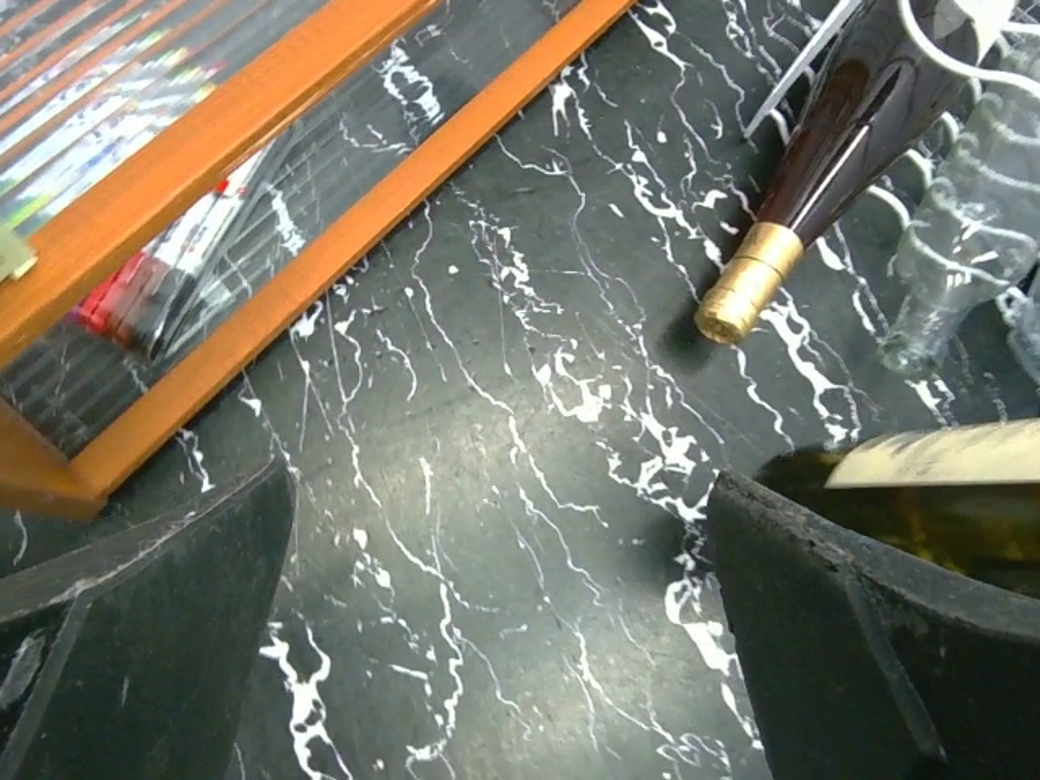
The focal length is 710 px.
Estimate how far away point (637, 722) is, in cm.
33.8
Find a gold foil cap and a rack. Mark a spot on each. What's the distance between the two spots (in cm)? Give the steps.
Gold foil cap: at (769, 252), depth ≈ 35.6 cm
Rack: at (28, 475), depth ≈ 25.2 cm
Difference across the image ≈ 32.3 cm
Depth difference = 35.6 - 25.2 = 10.4 cm
Distance = √(difference across the image² + depth difference²) = √(32.3² + 10.4²) = 33.9 cm
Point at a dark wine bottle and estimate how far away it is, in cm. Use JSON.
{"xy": [884, 93], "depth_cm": 37.4}
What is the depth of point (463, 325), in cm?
36.9
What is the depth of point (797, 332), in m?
0.403
